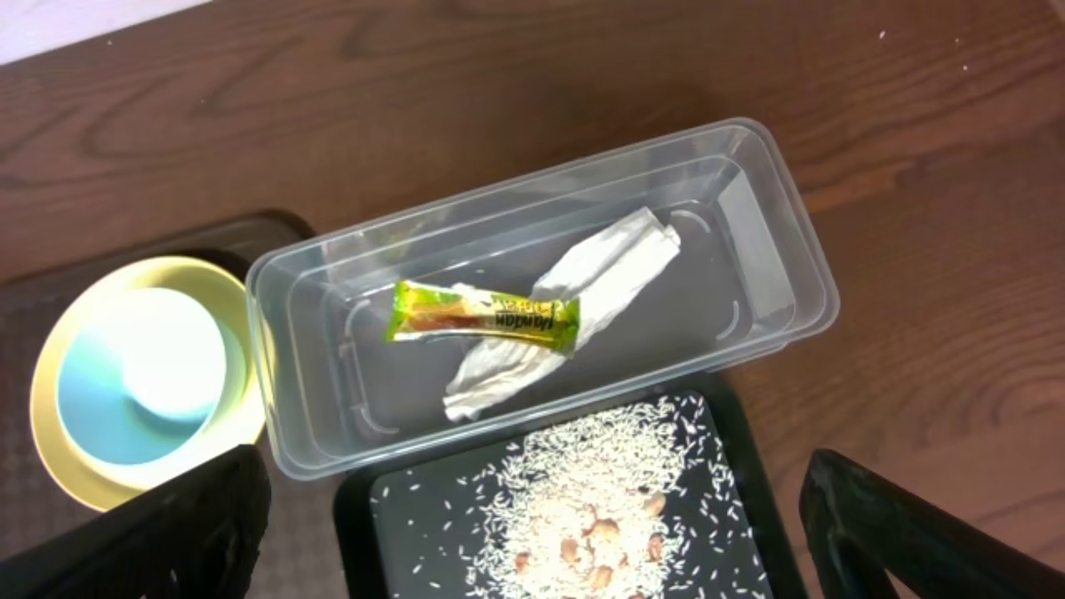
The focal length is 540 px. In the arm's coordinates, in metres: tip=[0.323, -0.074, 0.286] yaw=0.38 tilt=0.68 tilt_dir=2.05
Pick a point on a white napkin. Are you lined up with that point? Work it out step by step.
White napkin: pixel (608, 267)
Spot straight below the gripper: (560, 448)
Offset right in the picture: about 0.035 m
Offset up in the picture: about 0.123 m
Picture right, in the arm's axes = (cos(yaw), sin(yaw)) = (cos(0.38), sin(0.38)) = (0.929, 0.371)
Picture up, in the arm's axes = (-sin(yaw), cos(yaw)) = (-0.371, 0.929)
Move = offset right * picture right + offset up * picture up = 0.035 * (0.929, 0.371) + 0.123 * (-0.371, 0.929) = (-0.013, 0.127) m
New position = tip + move = (0.323, -0.074) + (-0.013, 0.127) = (0.310, 0.053) m
Length of the move = sqrt((-0.013)^2 + 0.127^2) = 0.128 m
Lined up (within 0.02 m)? 0.128 >= 0.02, so no
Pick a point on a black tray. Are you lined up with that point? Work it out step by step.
Black tray: pixel (435, 465)
Spot straight below the gripper: (560, 448)
Offset right in the picture: about -0.088 m
Offset up in the picture: about -0.012 m
Picture right, in the arm's axes = (cos(yaw), sin(yaw)) = (cos(0.38), sin(0.38)) = (0.929, 0.371)
Picture up, in the arm's axes = (-sin(yaw), cos(yaw)) = (-0.371, 0.929)
Move = offset right * picture right + offset up * picture up = -0.088 * (0.929, 0.371) + (-0.012) * (-0.371, 0.929) = (-0.077, -0.044) m
New position = tip + move = (0.323, -0.074) + (-0.077, -0.044) = (0.246, -0.118) m
Length of the move = sqrt((-0.077)^2 + (-0.044)^2) = 0.089 m
Lined up (within 0.02 m)? 0.089 >= 0.02, so no
